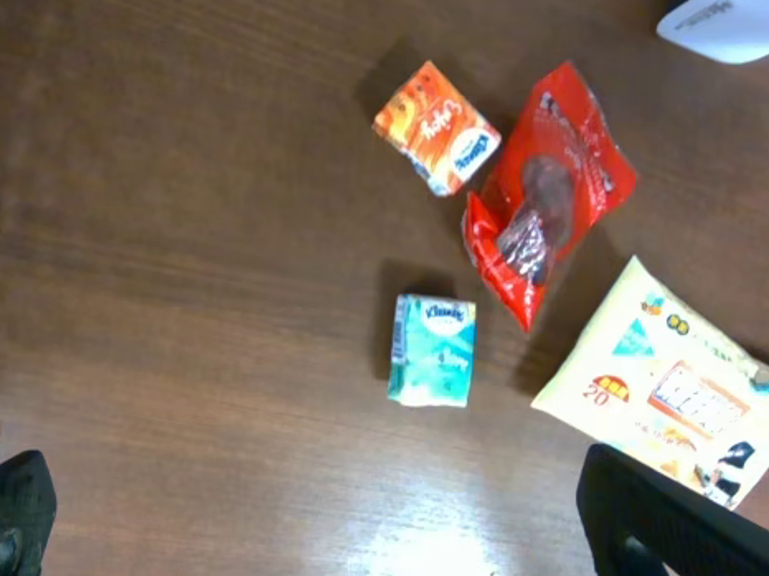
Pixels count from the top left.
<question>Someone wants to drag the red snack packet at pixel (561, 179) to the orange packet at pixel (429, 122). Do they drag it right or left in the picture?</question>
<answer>left</answer>
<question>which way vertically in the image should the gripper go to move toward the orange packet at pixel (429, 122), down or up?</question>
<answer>up</answer>
